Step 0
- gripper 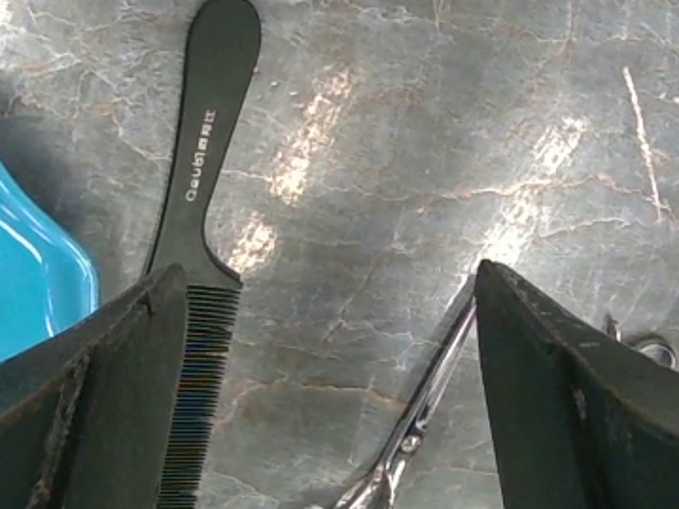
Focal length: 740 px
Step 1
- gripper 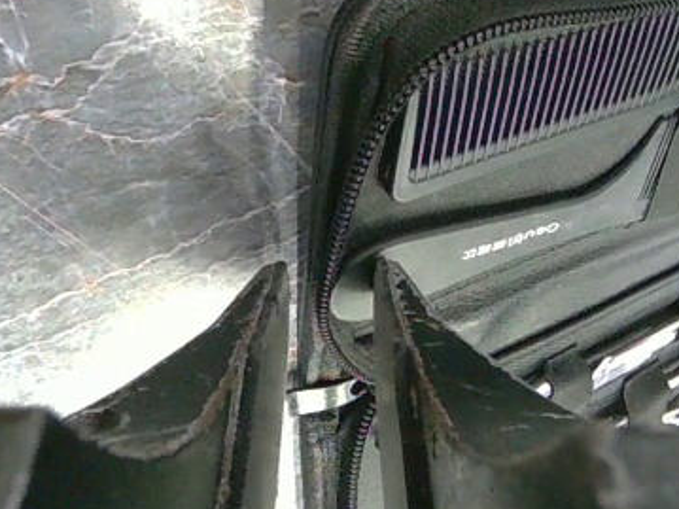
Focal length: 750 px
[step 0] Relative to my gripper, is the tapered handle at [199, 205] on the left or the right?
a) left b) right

a

